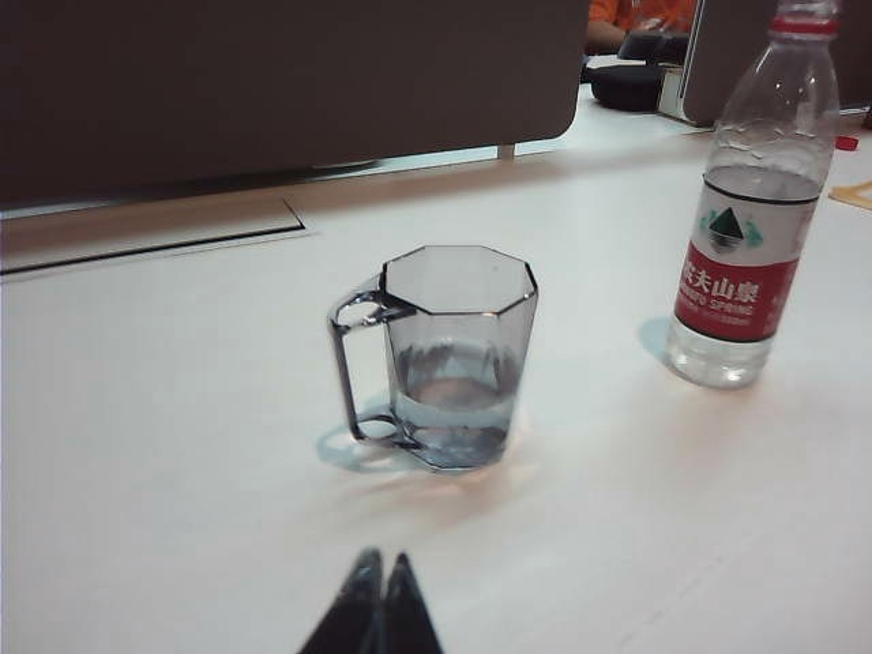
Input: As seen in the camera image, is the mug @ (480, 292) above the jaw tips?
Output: Yes.
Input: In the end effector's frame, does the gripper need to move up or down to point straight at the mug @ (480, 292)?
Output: Move the gripper down.
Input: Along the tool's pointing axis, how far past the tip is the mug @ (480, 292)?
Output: 0.247 meters more.
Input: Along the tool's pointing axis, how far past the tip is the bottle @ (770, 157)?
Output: 0.274 meters more.
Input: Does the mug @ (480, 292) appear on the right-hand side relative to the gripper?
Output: yes
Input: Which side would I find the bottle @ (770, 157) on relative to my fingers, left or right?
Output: Pretty sure it's right.
